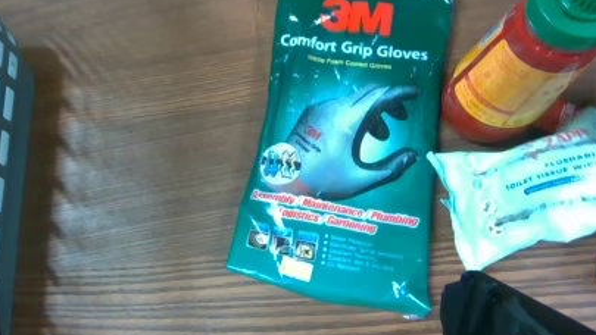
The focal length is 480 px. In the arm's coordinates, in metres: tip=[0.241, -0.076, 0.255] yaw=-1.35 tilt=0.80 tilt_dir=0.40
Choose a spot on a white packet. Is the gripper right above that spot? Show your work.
White packet: at (552, 190)
Going straight down, the gripper lands at: (291, 293)
Gap right in the picture ~ 0.168 m
Gap up in the picture ~ 0.064 m
Picture right, in the arm's axes = (cos(yaw), sin(yaw)) = (cos(-1.35), sin(-1.35)) = (0.219, -0.976)
Picture up, in the arm's axes = (-sin(yaw), cos(yaw)) = (0.976, 0.219)
Move = gap right * picture right + gap up * picture up = 0.168 * (0.219, -0.976) + 0.064 * (0.976, 0.219) = (0.099, -0.150) m
Target = tip + move = (0.241, -0.076) + (0.099, -0.150) = (0.340, -0.226) m
Length of the move = sqrt(0.099**2 + (-0.150)**2) = 0.180 m
Lined up (within 0.02 m)? 0.180 >= 0.02, so no
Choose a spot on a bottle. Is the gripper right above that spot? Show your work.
Bottle: at (518, 68)
Going straight down, the gripper lands at: (291, 293)
Gap right in the picture ~ 0.129 m
Gap up in the picture ~ 0.115 m
Picture right, in the arm's axes = (cos(yaw), sin(yaw)) = (cos(-1.35), sin(-1.35)) = (0.219, -0.976)
Picture up, in the arm's axes = (-sin(yaw), cos(yaw)) = (0.976, 0.219)
Move = gap right * picture right + gap up * picture up = 0.129 * (0.219, -0.976) + 0.115 * (0.976, 0.219) = (0.140, -0.101) m
Target = tip + move = (0.241, -0.076) + (0.140, -0.101) = (0.381, -0.177) m
Length of the move = sqrt(0.140**2 + (-0.101)**2) = 0.173 m
Lined up (within 0.02 m)? 0.173 >= 0.02, so no
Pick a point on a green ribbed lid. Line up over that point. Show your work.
Green ribbed lid: at (582, 2)
Going straight down, the gripper lands at: (291, 293)
Gap right in the picture ~ 0.141 m
Gap up in the picture ~ 0.124 m
Picture right, in the arm's axes = (cos(yaw), sin(yaw)) = (cos(-1.35), sin(-1.35)) = (0.219, -0.976)
Picture up, in the arm's axes = (-sin(yaw), cos(yaw)) = (0.976, 0.219)
Move = gap right * picture right + gap up * picture up = 0.141 * (0.219, -0.976) + 0.124 * (0.976, 0.219) = (0.152, -0.110) m
Target = tip + move = (0.241, -0.076) + (0.152, -0.110) = (0.393, -0.186) m
Length of the move = sqrt(0.152**2 + (-0.110)**2) = 0.188 m
Lined up already (within 0.02 m)? 0.188 >= 0.02, so no
